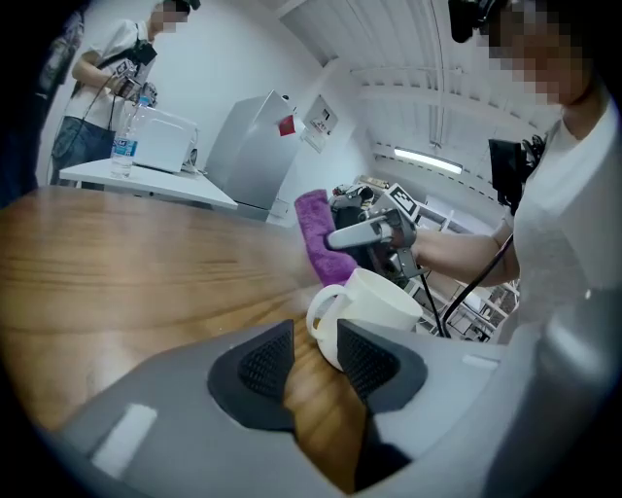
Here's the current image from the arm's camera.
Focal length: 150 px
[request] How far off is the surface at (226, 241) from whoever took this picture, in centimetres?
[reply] Maybe 29.1 centimetres.
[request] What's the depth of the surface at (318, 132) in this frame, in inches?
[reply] 69.3 inches, roughly.
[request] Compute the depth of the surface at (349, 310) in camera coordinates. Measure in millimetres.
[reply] Somewhere near 136 millimetres.
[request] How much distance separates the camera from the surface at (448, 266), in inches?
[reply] Estimated at 8.2 inches.
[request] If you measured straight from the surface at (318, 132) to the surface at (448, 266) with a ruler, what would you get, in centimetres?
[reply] My estimate is 228.2 centimetres.
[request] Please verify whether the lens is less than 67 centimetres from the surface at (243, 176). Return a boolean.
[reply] False
